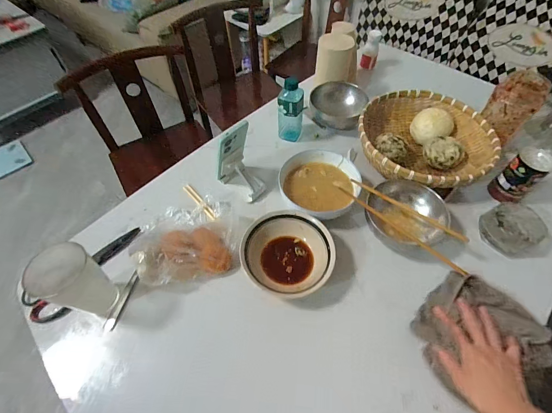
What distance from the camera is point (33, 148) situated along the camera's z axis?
1.777 metres

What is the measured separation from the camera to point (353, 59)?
2.721 feet

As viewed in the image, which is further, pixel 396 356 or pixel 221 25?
pixel 221 25

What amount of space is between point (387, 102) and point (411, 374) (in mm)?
620

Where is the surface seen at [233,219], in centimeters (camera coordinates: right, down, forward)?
(-8.8, 2.7, 60.7)

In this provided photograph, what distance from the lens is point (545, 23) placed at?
100.2 cm

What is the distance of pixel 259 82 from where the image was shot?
1571 millimetres

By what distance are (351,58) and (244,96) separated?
1032 millimetres

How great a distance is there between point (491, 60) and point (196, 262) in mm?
1287

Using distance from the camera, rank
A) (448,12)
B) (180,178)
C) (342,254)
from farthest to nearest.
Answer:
(448,12) > (180,178) > (342,254)

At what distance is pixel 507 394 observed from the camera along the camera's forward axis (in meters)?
0.390

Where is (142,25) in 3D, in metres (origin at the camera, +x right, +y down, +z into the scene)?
(-0.773, -1.045, 1.676)

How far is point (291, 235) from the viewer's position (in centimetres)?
59.2

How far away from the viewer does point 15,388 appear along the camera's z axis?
1.045 metres

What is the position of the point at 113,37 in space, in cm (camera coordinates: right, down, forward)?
(-130.1, -136.2, 232.9)

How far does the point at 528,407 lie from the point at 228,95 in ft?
5.187

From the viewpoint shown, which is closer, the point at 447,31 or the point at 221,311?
the point at 221,311

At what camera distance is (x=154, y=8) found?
5.435ft

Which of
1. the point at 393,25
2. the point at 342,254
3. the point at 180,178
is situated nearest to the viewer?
the point at 342,254

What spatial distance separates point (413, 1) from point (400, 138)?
90.9cm

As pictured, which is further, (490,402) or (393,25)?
(393,25)

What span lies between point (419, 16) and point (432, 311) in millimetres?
1246

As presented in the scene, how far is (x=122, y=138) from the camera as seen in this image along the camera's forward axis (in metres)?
1.579
